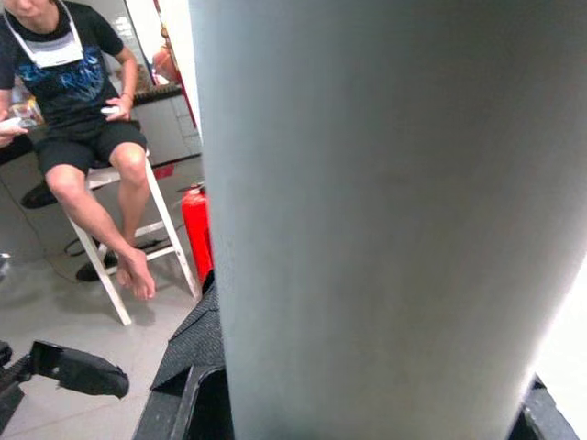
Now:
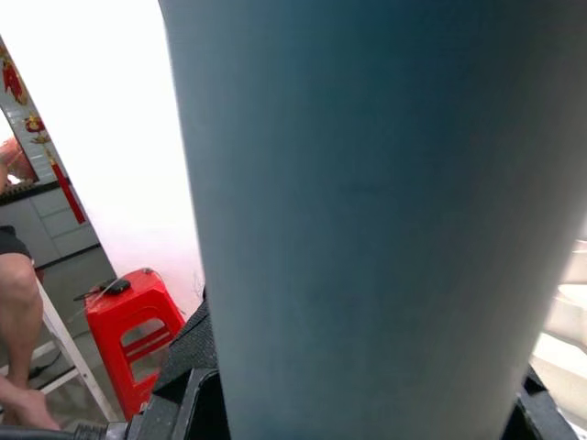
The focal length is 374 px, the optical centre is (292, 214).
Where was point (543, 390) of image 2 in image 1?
on the gripper
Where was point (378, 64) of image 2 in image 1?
out of view
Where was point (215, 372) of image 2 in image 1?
on the gripper
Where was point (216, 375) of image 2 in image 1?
on the gripper
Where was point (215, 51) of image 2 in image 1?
out of view
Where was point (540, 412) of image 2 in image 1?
on the gripper
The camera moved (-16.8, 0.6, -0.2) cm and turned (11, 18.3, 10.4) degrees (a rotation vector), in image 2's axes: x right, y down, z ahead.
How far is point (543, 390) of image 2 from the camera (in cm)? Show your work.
Match in image 1: it moves with the camera, so can't triangulate
Estimated depth ~ 6.6 cm
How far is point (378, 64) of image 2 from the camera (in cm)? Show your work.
Match in image 1: out of view, so can't triangulate
Estimated depth ~ 3.9 cm
